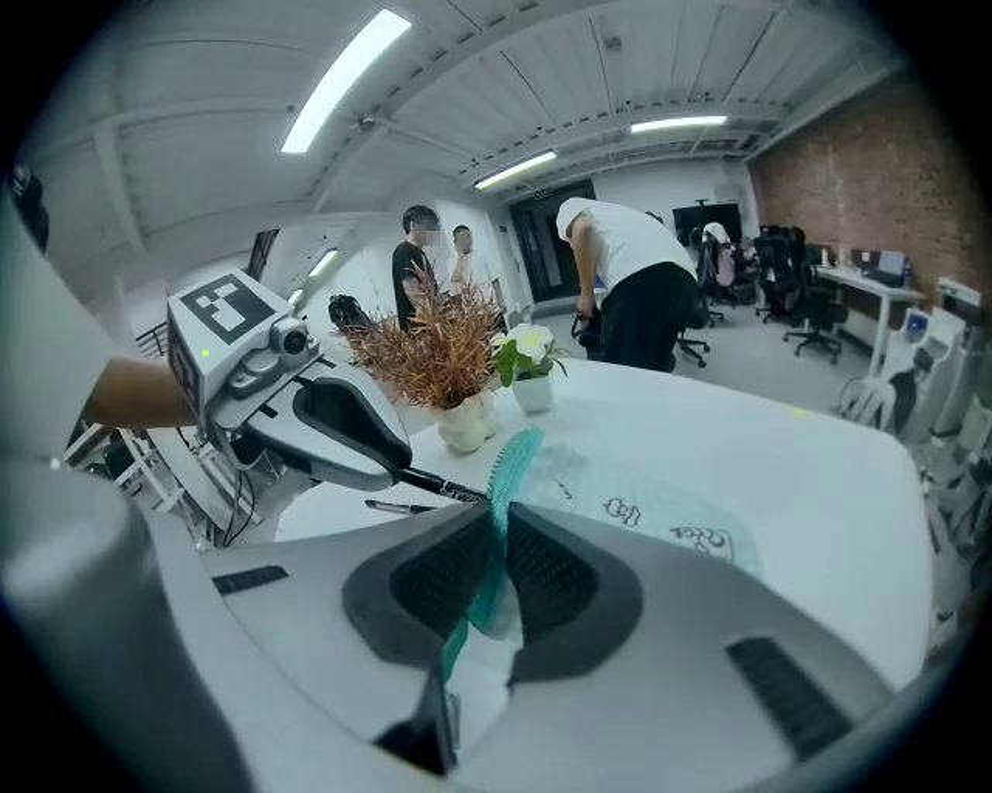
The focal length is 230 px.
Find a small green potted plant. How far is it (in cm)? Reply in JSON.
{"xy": [529, 353], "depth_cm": 32.1}
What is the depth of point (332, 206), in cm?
226.4
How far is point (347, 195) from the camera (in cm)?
229.2
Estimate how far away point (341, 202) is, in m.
2.357
